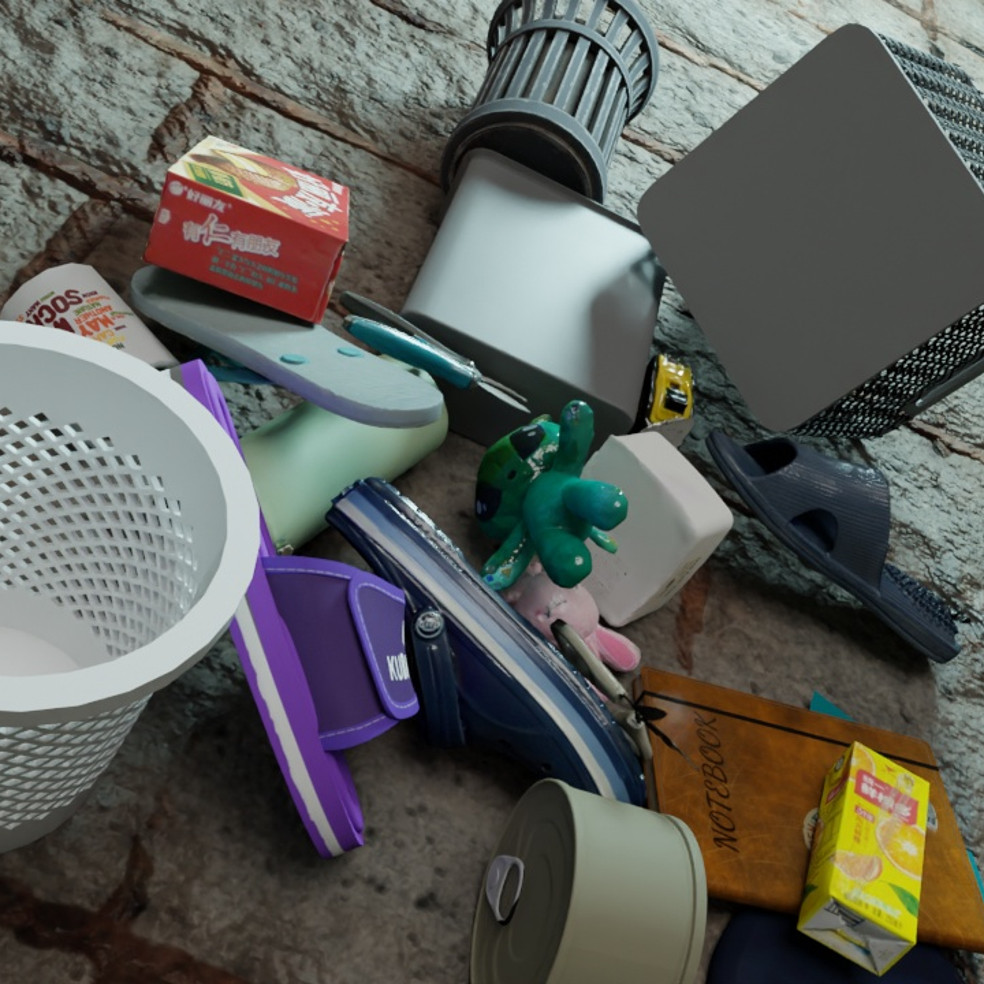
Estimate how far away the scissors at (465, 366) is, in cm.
83.6
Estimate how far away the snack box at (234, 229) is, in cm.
85.4
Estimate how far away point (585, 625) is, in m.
0.795
